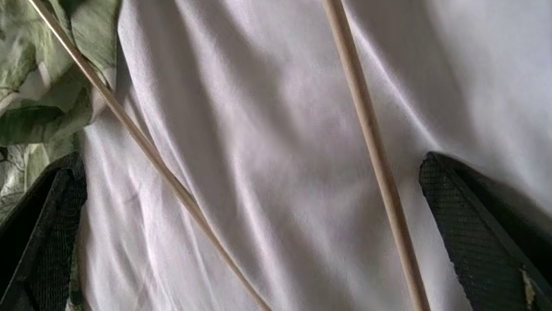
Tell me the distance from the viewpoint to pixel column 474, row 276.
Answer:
around 3.8 inches
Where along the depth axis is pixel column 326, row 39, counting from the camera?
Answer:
around 4.9 inches
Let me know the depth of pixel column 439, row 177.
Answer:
around 4.4 inches
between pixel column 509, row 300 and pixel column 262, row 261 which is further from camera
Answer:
pixel column 262, row 261
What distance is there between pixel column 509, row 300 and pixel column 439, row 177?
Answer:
around 1.3 inches
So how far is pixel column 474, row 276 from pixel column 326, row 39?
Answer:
around 2.7 inches
